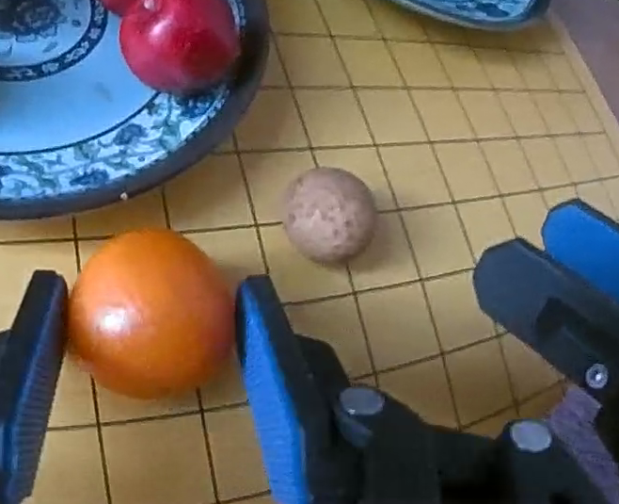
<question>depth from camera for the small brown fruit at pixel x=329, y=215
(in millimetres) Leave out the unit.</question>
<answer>140</answer>
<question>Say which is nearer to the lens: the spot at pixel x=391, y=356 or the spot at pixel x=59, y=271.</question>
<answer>spot at pixel x=59, y=271</answer>
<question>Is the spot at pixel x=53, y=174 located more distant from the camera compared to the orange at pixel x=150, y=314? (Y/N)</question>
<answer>Y</answer>
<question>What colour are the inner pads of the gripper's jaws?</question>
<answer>The inner pads are blue.</answer>
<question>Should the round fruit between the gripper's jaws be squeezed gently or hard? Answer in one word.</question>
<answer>Gently</answer>
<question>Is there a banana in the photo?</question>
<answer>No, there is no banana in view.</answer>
